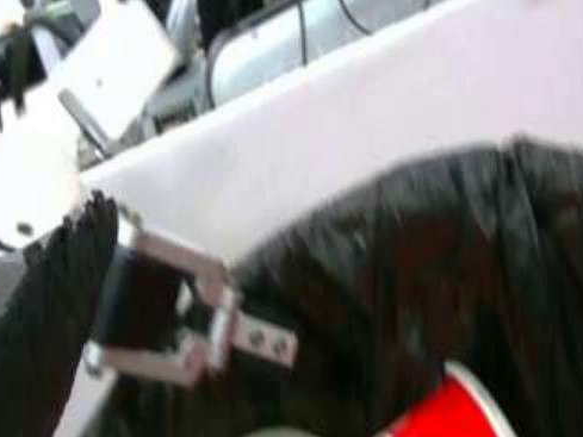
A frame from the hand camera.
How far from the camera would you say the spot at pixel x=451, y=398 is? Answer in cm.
22.9 cm.
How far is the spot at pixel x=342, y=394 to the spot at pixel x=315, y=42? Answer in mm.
895 mm.
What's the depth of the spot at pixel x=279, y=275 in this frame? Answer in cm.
24.9 cm.
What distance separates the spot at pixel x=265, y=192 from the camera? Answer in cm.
56.8 cm.
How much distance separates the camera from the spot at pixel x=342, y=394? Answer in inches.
10.1 in.
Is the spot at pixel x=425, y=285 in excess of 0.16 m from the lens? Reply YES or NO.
YES.
